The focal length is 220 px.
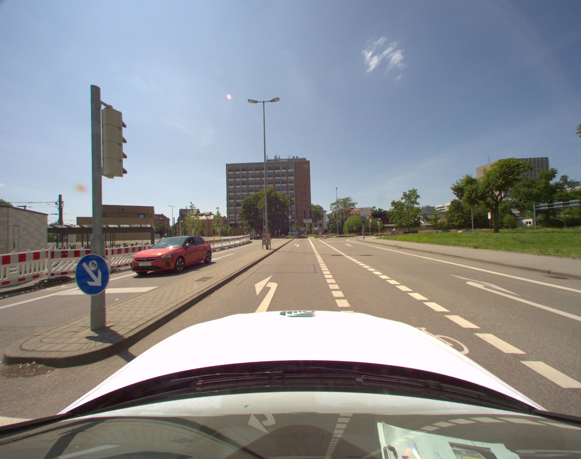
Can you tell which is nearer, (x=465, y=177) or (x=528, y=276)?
(x=528, y=276)

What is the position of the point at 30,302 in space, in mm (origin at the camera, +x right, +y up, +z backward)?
(-6480, -1802, -5340)

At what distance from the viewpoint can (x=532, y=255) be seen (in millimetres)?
10886

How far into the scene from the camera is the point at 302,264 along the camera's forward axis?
1026cm

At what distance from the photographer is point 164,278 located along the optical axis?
741cm

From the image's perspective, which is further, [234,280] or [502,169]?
[502,169]

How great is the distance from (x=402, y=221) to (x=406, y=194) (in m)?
11.2

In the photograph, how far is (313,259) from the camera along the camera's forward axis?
12138mm

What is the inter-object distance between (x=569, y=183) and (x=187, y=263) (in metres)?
104

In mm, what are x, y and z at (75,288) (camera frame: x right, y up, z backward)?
(-6812, -1844, -6766)

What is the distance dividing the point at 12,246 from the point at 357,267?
14526 mm

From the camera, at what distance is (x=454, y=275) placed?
24.5 ft

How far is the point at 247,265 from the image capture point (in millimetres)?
9217

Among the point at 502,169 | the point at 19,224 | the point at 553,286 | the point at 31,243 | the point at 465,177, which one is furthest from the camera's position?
the point at 465,177

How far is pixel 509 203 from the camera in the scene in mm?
74558

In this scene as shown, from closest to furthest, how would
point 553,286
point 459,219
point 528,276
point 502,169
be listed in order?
point 553,286 → point 528,276 → point 502,169 → point 459,219

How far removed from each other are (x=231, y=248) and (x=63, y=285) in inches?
669

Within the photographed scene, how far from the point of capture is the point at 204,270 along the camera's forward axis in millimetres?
8027

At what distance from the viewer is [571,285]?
596 centimetres

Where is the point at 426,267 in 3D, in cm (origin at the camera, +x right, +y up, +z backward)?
(548, -161, -902)

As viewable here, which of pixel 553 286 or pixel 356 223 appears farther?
pixel 356 223

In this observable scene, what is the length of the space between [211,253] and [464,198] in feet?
128

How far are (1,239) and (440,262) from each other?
1908 centimetres
